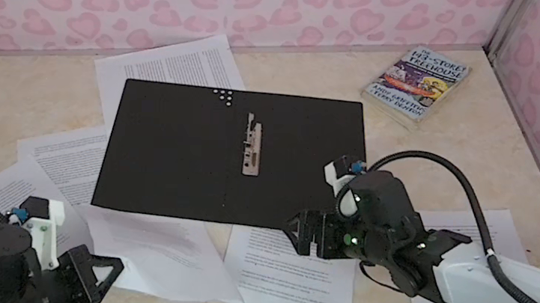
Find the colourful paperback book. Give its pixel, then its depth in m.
(417, 82), 1.147 m
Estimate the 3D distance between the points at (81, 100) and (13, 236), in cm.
61.1
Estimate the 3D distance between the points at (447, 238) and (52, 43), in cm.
90.4
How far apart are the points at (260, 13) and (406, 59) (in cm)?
32.5
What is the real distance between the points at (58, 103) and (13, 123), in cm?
9.5
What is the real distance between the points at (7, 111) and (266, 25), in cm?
57.7
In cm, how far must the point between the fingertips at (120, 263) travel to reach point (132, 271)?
1.7
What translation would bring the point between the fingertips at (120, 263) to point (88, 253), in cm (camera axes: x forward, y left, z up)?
-7.7, 2.7, 3.3
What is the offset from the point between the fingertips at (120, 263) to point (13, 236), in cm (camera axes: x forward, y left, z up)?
-16.1, 8.4, 7.5
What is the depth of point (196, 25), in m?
1.222
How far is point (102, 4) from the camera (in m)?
1.169
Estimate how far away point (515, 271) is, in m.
0.554
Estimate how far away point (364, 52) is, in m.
1.248
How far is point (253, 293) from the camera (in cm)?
89.3
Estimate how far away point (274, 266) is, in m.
0.916
